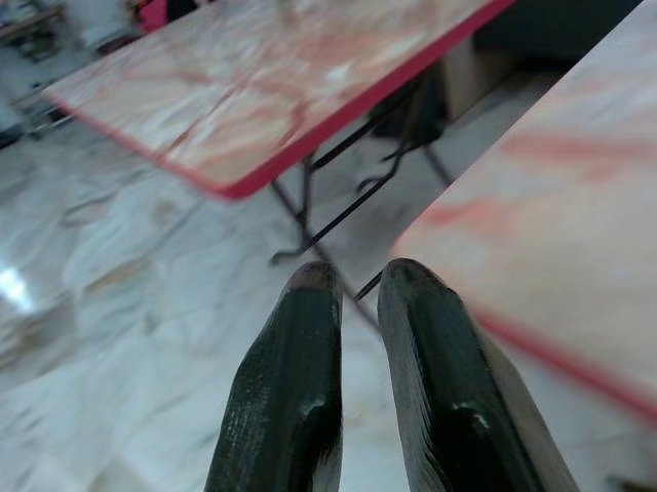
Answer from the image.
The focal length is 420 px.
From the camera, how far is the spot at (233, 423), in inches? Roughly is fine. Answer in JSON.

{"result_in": 2}

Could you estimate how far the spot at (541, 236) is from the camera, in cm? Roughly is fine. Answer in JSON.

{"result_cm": 20}

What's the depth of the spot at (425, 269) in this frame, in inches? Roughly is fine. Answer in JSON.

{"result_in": 4}

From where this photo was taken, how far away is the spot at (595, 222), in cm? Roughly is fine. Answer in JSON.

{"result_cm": 19}

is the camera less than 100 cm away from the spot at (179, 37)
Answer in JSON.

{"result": true}

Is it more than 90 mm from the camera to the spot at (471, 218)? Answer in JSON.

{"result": true}

